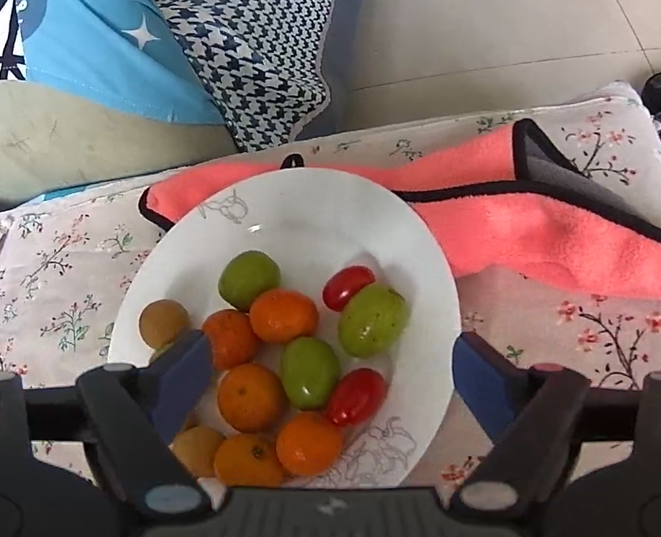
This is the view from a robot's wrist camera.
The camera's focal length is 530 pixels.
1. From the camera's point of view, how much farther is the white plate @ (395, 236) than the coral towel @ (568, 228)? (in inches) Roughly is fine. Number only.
2
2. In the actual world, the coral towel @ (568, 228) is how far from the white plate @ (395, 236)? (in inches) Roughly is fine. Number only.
3
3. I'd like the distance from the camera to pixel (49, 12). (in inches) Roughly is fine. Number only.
12
